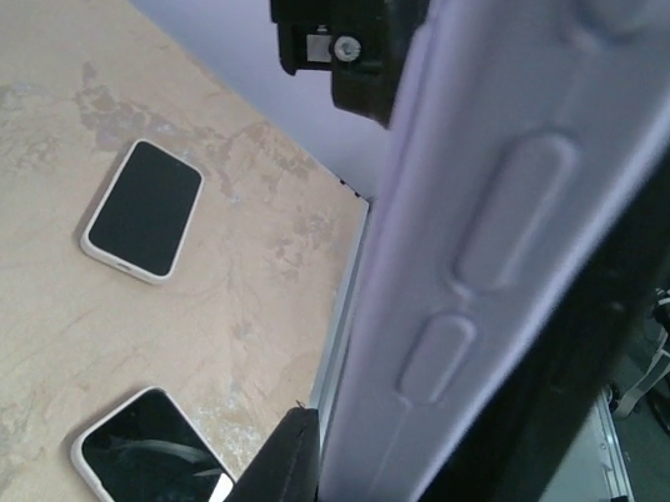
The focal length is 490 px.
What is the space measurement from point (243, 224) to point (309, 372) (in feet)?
0.564

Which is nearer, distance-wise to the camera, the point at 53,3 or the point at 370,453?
the point at 370,453

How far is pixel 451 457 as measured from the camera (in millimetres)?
62

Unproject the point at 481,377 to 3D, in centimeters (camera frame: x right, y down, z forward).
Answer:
(1.5, 1.3, 4.9)

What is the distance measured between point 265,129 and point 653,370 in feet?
5.476

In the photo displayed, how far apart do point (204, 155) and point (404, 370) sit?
0.529 meters

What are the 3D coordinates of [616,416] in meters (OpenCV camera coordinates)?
(1.045, 0.614, 1.769)

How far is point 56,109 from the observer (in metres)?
0.445

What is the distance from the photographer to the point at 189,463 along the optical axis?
335mm

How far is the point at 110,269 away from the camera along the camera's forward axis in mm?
392

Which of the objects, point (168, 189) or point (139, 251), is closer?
point (139, 251)

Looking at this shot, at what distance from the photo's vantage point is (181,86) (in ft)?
1.925

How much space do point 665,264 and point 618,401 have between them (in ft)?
6.663

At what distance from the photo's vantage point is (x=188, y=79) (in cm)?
60.2

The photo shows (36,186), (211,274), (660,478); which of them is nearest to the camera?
(36,186)

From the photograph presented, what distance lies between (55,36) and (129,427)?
0.401 m

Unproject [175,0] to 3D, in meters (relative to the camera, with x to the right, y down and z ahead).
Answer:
(-0.214, -0.336, 0.660)

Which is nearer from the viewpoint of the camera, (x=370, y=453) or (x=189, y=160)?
(x=370, y=453)

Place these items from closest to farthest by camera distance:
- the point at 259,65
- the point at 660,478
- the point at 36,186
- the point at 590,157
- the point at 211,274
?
the point at 590,157 → the point at 36,186 → the point at 211,274 → the point at 259,65 → the point at 660,478

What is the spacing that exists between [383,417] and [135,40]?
2.066ft

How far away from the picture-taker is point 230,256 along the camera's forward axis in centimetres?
48.7

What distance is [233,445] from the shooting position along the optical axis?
1.239 feet

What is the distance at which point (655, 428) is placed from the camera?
3208 millimetres
